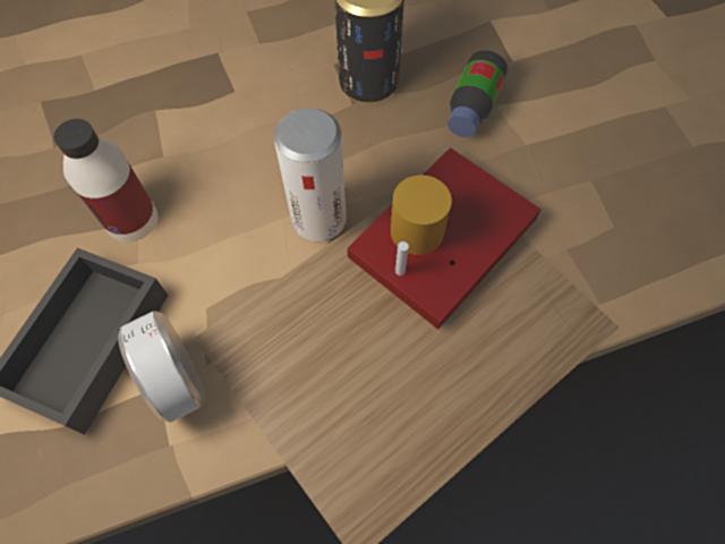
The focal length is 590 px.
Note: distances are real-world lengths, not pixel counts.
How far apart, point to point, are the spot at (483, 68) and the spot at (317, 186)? Approximately 247 mm
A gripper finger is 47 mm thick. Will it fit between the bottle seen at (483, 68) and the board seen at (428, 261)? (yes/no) No
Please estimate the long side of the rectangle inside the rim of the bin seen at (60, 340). Approximately 122 mm
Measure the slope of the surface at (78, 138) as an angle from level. Approximately 1°
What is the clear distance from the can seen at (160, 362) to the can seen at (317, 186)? Approximately 142 mm
